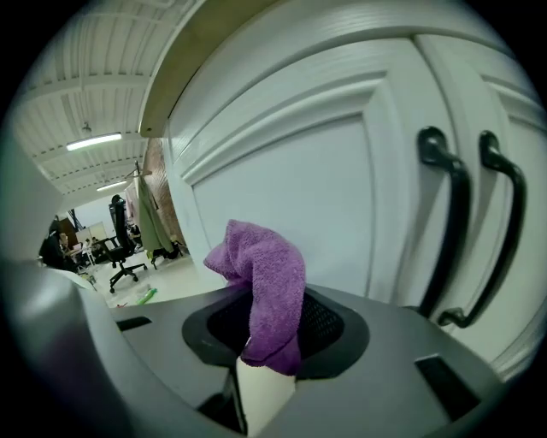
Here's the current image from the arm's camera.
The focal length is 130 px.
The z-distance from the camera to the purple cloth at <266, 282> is 0.073 m.
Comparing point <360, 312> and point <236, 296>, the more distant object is point <236, 296>.
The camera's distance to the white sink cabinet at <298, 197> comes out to 0.077 m.
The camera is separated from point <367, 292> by 0.066 m.
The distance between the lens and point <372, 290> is 0.064 m.
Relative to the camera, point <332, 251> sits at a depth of 0.074 m.
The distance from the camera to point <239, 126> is 0.079 m.
